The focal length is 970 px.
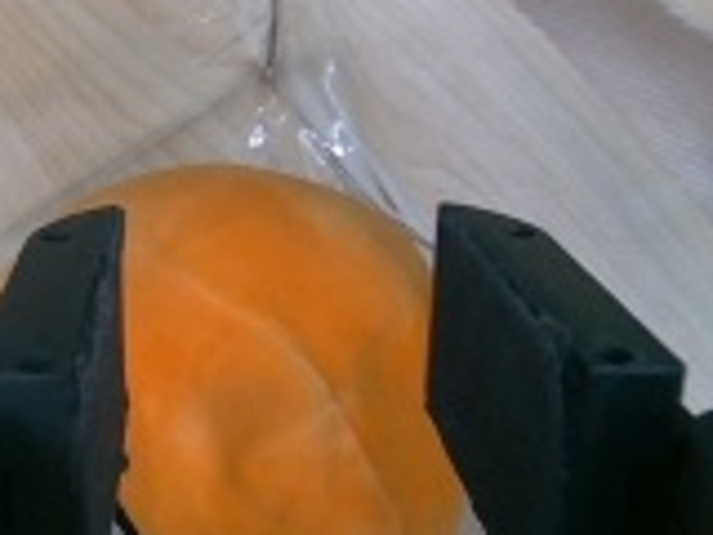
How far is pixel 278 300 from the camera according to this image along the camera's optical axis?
18.1 cm

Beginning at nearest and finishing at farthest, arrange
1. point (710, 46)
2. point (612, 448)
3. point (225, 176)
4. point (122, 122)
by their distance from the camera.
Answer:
point (612, 448) → point (710, 46) → point (225, 176) → point (122, 122)

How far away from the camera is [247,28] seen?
328mm

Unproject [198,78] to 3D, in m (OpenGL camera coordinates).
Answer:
(-0.054, 0.064, -0.322)

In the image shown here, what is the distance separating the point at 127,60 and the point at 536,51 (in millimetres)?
139

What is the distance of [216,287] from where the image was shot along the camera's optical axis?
0.18 m

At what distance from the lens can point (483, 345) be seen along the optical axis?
0.10m

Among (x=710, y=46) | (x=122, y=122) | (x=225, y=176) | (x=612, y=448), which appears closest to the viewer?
(x=612, y=448)

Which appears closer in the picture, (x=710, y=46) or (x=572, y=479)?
(x=572, y=479)

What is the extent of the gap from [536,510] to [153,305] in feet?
0.36

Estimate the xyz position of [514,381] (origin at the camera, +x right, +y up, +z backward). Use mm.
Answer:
(13, -10, -87)

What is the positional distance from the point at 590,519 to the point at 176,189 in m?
0.14

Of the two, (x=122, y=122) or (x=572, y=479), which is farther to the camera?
(x=122, y=122)

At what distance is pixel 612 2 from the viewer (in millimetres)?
171

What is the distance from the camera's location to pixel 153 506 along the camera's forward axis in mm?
182

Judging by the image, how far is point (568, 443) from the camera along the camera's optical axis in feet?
0.26

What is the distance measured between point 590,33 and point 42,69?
0.670 feet

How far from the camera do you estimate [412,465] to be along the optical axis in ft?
0.60

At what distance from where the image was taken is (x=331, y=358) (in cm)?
17.9

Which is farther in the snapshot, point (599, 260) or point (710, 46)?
point (599, 260)

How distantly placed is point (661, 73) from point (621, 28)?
0.01 metres

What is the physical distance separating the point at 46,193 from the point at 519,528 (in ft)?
0.84

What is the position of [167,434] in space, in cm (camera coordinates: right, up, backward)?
(-3.5, -3.1, -17.8)
